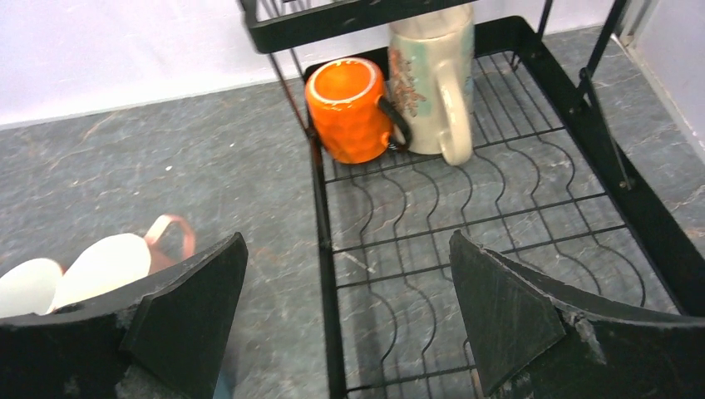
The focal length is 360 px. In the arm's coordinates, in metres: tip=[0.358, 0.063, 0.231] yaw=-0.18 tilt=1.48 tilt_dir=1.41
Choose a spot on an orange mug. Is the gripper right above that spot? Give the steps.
Orange mug: pixel (356, 116)
Where the gripper would land: (394, 346)
Offset right in the picture ~ -0.017 m
Offset up in the picture ~ 0.203 m
Picture right, in the arm's axes = (cos(yaw), sin(yaw)) = (cos(-0.18), sin(-0.18)) = (0.984, -0.179)
Picture up, in the arm's axes = (-sin(yaw), cos(yaw)) = (0.179, 0.984)
Move = offset right * picture right + offset up * picture up = -0.017 * (0.984, -0.179) + 0.203 * (0.179, 0.984) = (0.020, 0.203) m
New position = tip + move = (0.358, 0.063) + (0.020, 0.203) = (0.378, 0.266) m
Distance to move = sqrt(0.020**2 + 0.203**2) = 0.204 m
Lined up (within 0.02 m)? 0.204 >= 0.02, so no
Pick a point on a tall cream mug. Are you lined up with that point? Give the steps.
Tall cream mug: pixel (431, 45)
Where the gripper would land: (394, 346)
Offset right in the picture ~ 0.059 m
Offset up in the picture ~ 0.205 m
Picture right, in the arm's axes = (cos(yaw), sin(yaw)) = (cos(-0.18), sin(-0.18)) = (0.984, -0.179)
Picture up, in the arm's axes = (-sin(yaw), cos(yaw)) = (0.179, 0.984)
Move = offset right * picture right + offset up * picture up = 0.059 * (0.984, -0.179) + 0.205 * (0.179, 0.984) = (0.095, 0.191) m
New position = tip + move = (0.358, 0.063) + (0.095, 0.191) = (0.453, 0.254) m
Distance to move = sqrt(0.095**2 + 0.191**2) = 0.213 m
Lined up (within 0.02 m)? 0.213 >= 0.02, so no
